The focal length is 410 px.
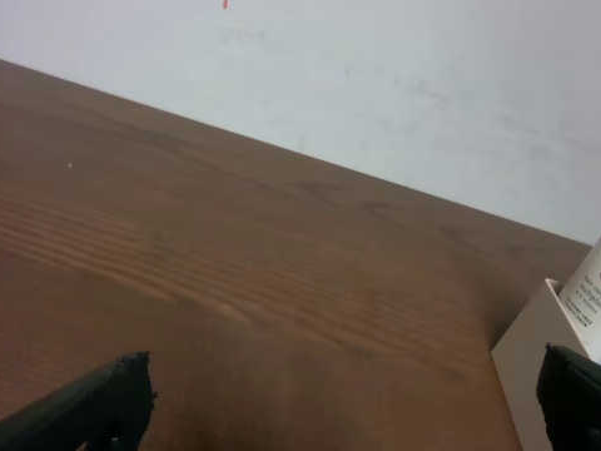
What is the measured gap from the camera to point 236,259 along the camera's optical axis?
0.383m

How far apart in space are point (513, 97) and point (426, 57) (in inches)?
5.17

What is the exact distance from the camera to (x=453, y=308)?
39.8cm

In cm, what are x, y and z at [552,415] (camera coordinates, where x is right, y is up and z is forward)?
(5.6, -4.2, 8.5)

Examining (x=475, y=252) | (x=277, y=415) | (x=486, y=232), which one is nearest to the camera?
(x=277, y=415)

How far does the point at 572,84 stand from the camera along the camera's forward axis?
499 millimetres

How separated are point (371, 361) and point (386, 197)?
0.298m

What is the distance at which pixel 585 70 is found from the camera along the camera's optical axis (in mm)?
488

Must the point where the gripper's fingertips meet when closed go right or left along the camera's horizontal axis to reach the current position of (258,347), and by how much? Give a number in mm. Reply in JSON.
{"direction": "left", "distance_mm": 38}

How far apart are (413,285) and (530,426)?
16.9cm

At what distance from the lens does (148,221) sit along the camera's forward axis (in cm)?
40.0

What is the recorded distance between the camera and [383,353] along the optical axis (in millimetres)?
328

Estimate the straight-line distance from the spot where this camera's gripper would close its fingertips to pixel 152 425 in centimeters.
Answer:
19.3

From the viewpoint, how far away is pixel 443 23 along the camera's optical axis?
495 millimetres

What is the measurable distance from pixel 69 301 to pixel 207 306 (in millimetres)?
95

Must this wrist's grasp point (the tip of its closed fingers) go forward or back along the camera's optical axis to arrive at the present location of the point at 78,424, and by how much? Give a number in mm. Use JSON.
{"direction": "back", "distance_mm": 21}

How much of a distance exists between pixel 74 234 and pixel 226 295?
141mm

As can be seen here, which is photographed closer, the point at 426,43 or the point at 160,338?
the point at 160,338

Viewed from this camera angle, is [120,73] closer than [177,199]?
No

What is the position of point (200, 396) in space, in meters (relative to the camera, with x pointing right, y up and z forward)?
(-0.063, -0.109, 0.264)

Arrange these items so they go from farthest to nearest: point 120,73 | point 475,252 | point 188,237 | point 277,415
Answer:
point 120,73 > point 475,252 > point 188,237 > point 277,415

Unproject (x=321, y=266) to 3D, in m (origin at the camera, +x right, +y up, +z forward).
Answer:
(0.021, -0.041, 0.405)

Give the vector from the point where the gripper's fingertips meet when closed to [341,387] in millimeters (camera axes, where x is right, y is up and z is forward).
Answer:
(22, -84, 197)

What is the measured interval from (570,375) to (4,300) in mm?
334

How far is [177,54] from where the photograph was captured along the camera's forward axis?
0.578m

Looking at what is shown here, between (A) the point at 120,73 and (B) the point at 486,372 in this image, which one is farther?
(A) the point at 120,73

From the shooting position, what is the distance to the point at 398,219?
52.5 cm
